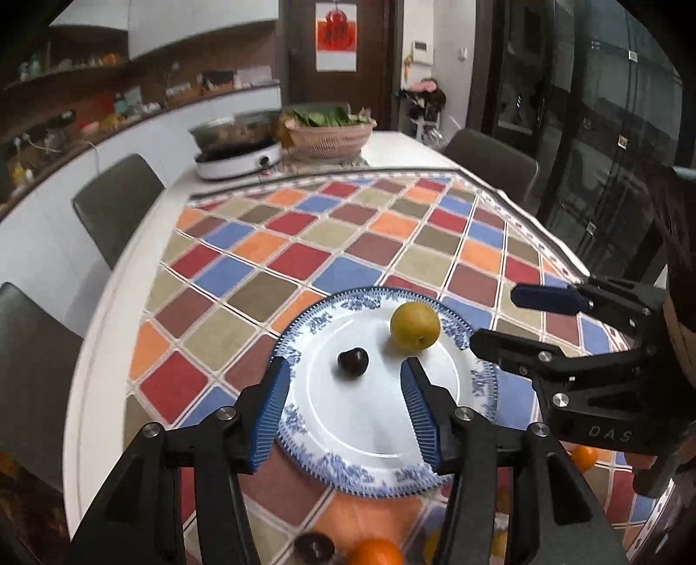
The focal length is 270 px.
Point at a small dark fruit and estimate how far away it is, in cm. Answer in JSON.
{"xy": [354, 362], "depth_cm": 22.8}
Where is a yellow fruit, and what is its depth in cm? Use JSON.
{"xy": [414, 326], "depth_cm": 23.3}
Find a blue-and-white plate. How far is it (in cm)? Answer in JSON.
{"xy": [383, 460], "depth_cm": 18.1}
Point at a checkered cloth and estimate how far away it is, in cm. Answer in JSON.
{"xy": [304, 260], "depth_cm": 36.1}
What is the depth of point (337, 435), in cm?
19.8
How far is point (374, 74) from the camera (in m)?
1.680
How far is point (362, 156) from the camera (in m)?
0.703
